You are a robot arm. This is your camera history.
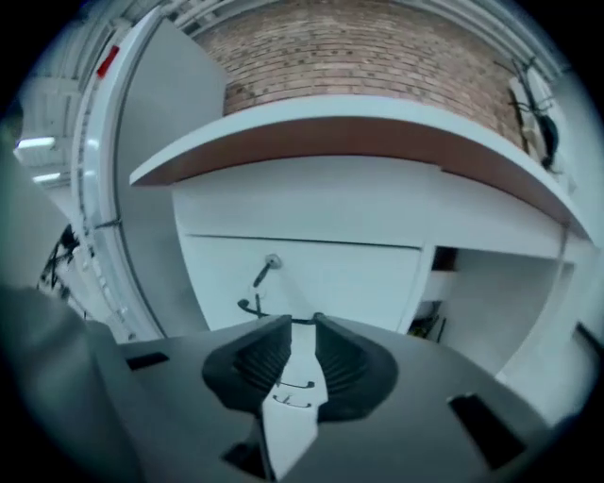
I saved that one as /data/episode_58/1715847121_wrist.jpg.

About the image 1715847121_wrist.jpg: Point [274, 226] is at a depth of 13.1 cm.
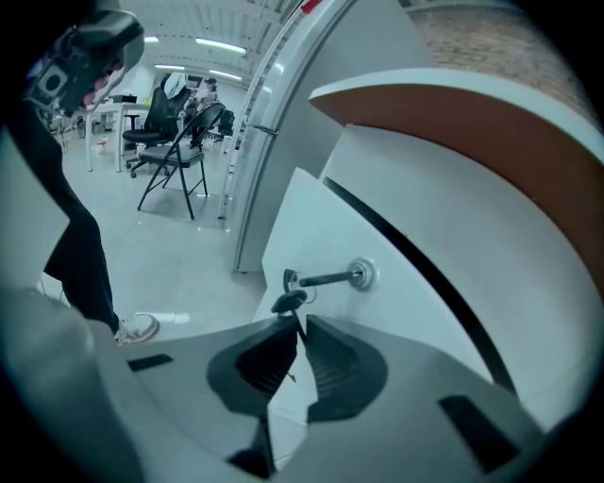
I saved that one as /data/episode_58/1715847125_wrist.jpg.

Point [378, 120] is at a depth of 9.9 cm.
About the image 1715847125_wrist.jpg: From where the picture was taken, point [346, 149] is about 15.3 cm away.
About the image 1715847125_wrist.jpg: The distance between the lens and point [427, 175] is 7.6 cm.
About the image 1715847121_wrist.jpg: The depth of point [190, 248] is 17.6 cm.
